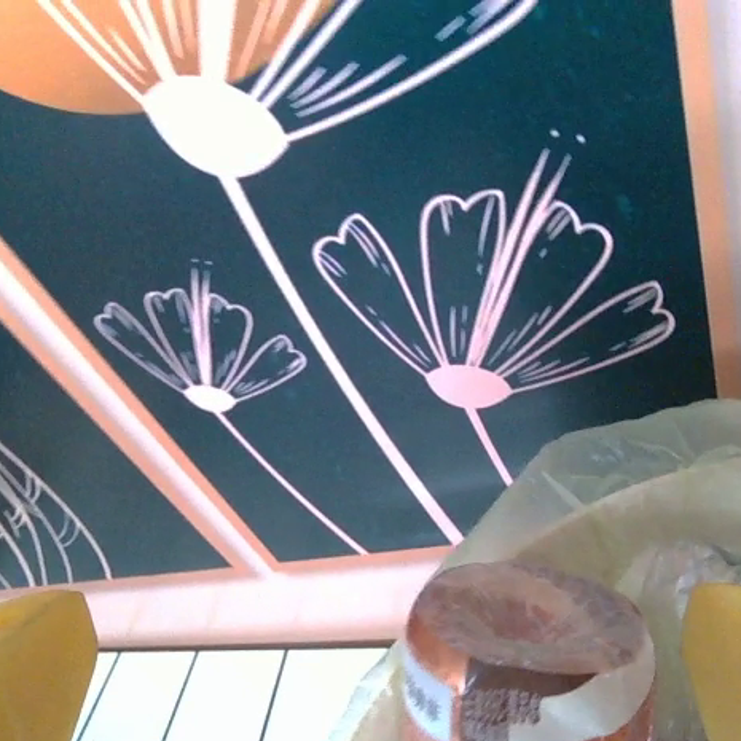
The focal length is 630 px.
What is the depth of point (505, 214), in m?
0.261
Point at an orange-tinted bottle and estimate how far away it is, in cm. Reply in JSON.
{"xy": [529, 662], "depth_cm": 13.1}
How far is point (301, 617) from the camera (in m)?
0.531
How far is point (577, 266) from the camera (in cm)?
27.2
